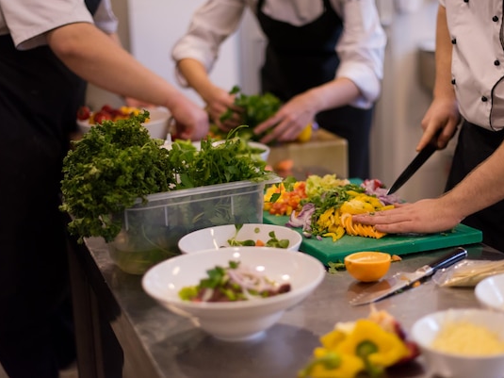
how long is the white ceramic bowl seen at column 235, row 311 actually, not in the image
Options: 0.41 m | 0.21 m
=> 0.21 m
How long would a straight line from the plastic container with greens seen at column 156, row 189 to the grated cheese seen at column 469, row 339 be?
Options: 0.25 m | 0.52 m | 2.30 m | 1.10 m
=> 0.52 m
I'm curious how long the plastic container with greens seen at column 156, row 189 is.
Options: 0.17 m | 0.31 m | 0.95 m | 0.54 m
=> 0.31 m
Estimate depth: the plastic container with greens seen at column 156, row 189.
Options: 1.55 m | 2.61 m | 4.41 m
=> 1.55 m
